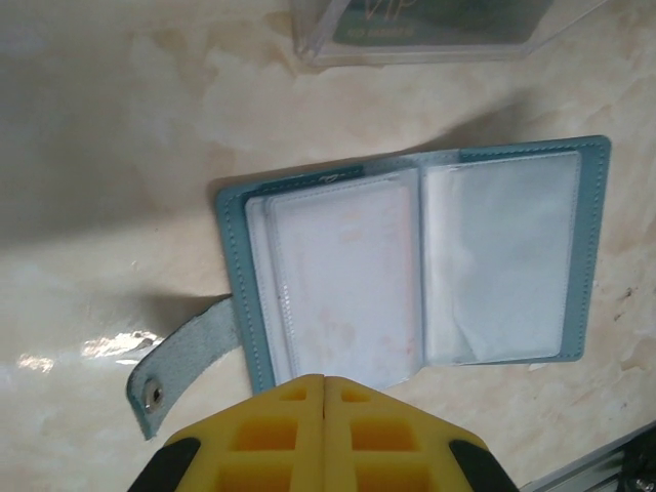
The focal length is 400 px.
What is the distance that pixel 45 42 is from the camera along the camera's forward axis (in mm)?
111

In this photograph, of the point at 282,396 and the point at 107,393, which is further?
the point at 107,393

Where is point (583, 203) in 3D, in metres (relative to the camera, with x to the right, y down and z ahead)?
(0.107, -0.019, 0.162)

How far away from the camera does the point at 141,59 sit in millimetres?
121

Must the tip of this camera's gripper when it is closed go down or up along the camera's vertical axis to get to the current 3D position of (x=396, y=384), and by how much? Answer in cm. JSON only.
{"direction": "down", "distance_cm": 3.3}

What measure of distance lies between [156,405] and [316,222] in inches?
3.06

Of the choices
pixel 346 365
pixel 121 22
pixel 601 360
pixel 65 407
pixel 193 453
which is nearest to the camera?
pixel 193 453

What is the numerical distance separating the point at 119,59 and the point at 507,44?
0.150 metres

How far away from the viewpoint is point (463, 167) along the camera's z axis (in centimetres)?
16.1

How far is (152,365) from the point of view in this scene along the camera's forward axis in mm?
121

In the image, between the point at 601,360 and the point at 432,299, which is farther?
the point at 601,360

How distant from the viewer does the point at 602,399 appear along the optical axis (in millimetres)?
280

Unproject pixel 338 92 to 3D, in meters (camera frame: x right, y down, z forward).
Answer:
(0.006, -0.057, 0.147)

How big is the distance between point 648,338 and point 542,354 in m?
0.155

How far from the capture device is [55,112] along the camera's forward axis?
0.116m

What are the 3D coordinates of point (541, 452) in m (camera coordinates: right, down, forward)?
(0.149, 0.137, 0.269)

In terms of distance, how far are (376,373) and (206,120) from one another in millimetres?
123

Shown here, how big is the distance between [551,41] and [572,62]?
0.017 meters

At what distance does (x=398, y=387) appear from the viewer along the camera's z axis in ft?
0.657

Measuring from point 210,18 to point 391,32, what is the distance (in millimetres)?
65

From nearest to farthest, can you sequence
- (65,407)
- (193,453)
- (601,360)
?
1. (193,453)
2. (65,407)
3. (601,360)

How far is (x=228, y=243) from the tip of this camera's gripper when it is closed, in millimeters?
69

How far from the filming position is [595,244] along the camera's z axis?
0.167 m

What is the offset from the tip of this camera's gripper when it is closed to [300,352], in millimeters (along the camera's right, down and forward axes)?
(-9, 7, 67)

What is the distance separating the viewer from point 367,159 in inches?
6.25

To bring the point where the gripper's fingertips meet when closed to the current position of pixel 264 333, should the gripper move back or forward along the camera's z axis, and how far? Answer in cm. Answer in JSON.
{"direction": "forward", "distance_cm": 6.2}
